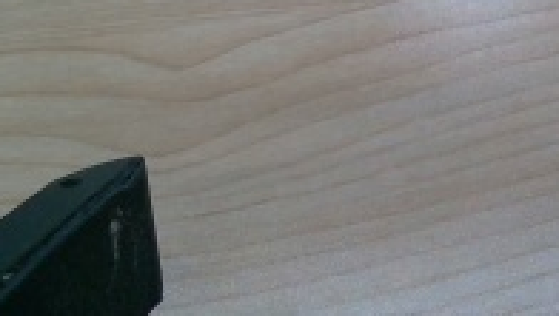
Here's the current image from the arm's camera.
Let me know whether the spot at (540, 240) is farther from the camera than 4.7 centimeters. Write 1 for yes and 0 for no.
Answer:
1
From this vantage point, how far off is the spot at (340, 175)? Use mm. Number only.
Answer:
128
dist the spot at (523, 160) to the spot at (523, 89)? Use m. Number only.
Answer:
0.020
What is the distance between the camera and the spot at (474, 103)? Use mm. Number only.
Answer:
132
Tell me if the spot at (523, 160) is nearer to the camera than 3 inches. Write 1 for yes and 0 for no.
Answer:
0
